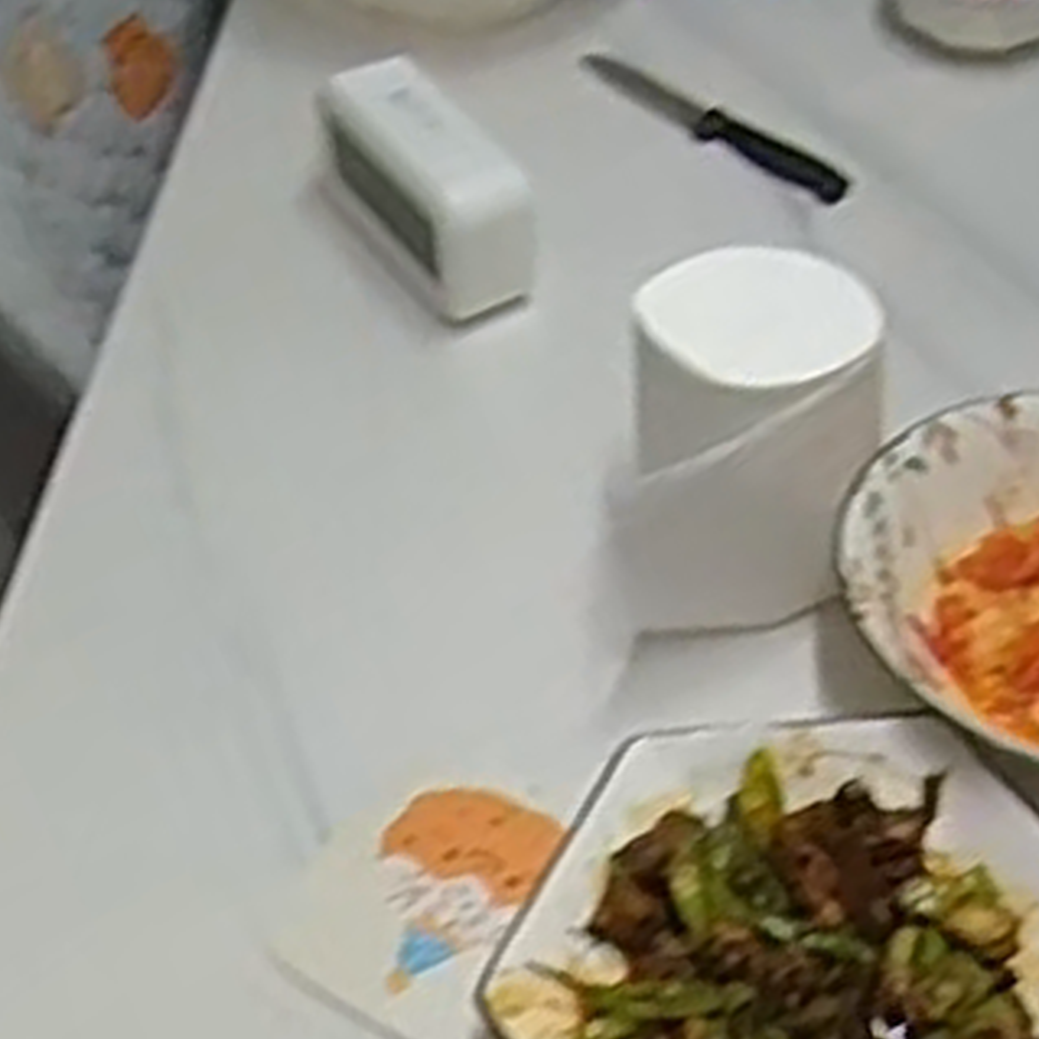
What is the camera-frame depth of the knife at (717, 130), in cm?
98.8
